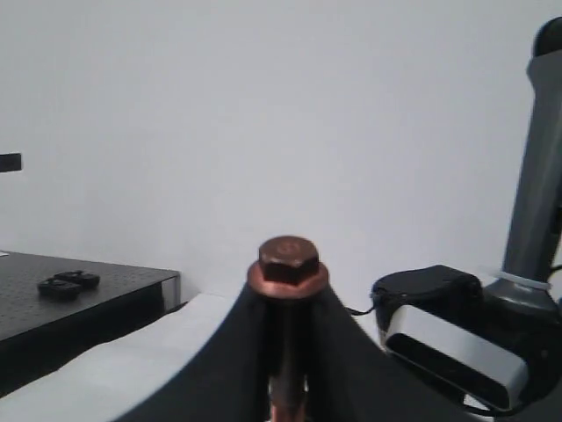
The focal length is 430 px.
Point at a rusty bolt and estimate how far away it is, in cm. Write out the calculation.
Location: (290, 259)
Endpoints: (258, 260), (319, 260)
Size in the image = 319 - 258 = 61 px
Physical size ≈ 1.4 cm
Depth = focal length × physical size / size in the image = 430 × 1.4 / 61 = 9.9 cm
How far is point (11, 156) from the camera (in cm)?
78.4
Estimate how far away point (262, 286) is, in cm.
9.7
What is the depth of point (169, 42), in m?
0.96
